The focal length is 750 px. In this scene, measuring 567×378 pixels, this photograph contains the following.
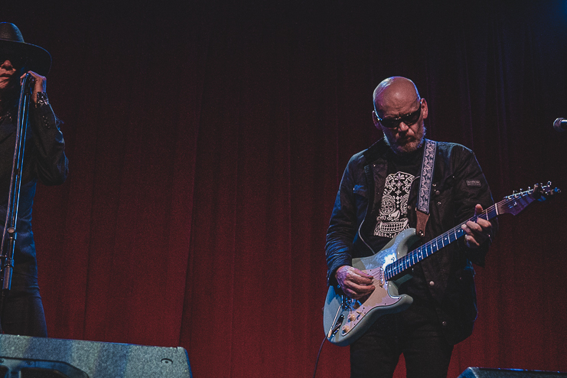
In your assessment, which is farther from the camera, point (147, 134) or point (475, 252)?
point (147, 134)

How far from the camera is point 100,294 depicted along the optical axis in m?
4.50

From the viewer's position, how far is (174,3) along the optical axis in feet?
16.9

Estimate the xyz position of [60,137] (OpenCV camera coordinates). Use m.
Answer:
(-0.79, -0.18, 2.58)

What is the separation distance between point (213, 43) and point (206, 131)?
2.11 ft

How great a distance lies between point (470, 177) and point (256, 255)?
2.21 m

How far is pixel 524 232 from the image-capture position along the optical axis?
215 inches

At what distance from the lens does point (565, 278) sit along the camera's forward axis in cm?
549

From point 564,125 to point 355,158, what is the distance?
1.10 m

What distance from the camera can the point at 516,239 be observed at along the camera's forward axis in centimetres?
544

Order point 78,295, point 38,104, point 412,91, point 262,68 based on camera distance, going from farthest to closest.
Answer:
1. point 262,68
2. point 78,295
3. point 412,91
4. point 38,104

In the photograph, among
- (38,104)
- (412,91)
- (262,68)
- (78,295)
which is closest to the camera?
(38,104)

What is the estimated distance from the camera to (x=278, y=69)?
208 inches

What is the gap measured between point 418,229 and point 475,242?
0.22 meters

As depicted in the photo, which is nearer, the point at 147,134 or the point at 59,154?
the point at 59,154

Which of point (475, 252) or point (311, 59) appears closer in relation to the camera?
point (475, 252)

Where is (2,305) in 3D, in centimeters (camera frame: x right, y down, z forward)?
(-90, 38, 231)

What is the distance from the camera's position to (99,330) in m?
4.44

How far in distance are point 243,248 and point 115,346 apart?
10.8 feet

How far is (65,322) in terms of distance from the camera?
14.4ft

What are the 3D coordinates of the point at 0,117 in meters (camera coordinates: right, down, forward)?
(-1.05, -0.27, 2.68)

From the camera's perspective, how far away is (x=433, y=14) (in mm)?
5748

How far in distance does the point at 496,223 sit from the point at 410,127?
0.48 m
